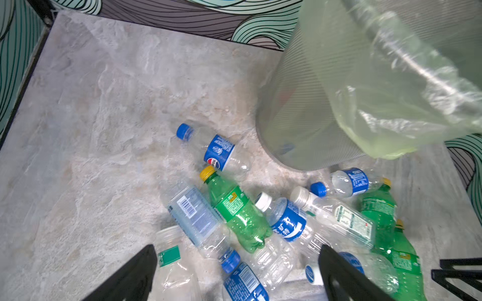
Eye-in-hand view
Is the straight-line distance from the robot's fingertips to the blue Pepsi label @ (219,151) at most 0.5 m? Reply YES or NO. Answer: YES
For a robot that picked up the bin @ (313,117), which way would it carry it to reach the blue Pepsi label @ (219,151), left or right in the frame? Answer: left
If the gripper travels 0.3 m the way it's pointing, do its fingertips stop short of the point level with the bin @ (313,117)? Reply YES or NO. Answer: NO
